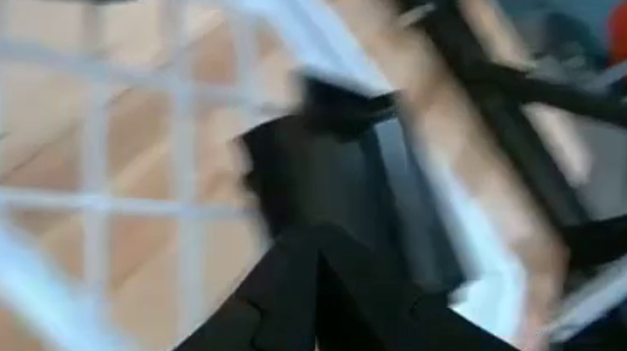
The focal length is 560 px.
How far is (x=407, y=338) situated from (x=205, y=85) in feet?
0.999

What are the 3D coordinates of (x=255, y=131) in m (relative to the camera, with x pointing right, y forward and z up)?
(-0.015, 0.144, 0.011)

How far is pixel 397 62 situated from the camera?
51.3cm

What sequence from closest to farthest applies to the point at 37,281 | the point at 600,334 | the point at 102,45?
1. the point at 37,281
2. the point at 102,45
3. the point at 600,334

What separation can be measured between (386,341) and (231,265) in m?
0.266

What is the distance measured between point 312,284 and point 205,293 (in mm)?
239

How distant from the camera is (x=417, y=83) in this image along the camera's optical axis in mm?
525

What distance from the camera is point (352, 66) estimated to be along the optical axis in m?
0.212

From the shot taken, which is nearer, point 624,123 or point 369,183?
point 369,183

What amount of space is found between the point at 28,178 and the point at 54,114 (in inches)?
1.47

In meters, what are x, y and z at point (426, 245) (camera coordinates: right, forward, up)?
(0.032, 0.164, -0.020)

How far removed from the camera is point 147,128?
1.016 ft

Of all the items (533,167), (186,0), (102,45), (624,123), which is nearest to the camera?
(102,45)

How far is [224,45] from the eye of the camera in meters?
0.370

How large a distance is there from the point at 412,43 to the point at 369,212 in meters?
0.417

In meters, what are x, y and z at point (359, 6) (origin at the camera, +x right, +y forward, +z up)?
(0.040, 0.498, 0.152)

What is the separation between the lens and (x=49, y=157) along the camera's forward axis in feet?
0.872

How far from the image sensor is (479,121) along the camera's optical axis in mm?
584

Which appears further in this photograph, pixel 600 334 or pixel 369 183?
pixel 600 334

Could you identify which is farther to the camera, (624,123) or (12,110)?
(624,123)

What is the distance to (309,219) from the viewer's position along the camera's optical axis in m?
0.141

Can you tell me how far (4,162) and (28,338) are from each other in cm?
8.1

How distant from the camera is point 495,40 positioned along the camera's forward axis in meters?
0.658
